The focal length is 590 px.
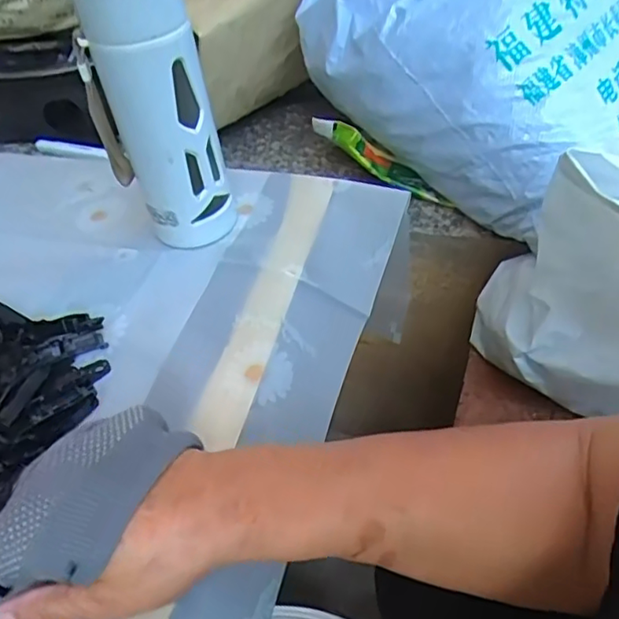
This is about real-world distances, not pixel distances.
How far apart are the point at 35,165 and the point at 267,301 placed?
339 mm

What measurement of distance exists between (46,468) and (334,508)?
14.4 cm

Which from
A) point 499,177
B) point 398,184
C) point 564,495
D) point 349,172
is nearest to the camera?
point 564,495

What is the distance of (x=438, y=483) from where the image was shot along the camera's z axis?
0.994 feet

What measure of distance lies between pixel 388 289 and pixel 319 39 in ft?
0.951

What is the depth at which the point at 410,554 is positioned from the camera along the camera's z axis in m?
0.296

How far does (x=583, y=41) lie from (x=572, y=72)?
37mm

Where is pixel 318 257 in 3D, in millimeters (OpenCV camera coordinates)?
(8, -42, 477)

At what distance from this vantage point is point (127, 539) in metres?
0.275

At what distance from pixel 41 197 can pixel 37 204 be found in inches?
0.49

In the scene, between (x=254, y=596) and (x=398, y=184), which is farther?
(x=398, y=184)

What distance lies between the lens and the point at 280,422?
383 millimetres

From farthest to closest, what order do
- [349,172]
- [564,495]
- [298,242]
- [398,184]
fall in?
1. [349,172]
2. [398,184]
3. [298,242]
4. [564,495]

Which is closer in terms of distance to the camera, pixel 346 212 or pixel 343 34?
pixel 346 212

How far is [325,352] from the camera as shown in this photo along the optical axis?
436mm

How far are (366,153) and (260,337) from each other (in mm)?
336

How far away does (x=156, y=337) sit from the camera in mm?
436

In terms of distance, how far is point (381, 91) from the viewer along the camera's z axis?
0.593 metres

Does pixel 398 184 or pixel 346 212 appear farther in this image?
pixel 398 184

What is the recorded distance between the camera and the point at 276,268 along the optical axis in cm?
46.0

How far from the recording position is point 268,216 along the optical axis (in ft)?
1.676

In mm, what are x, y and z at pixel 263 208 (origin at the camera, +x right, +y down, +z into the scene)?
(-41, -90, 520)

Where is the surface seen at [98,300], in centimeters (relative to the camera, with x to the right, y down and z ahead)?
(-16.1, -0.8, 45.6)
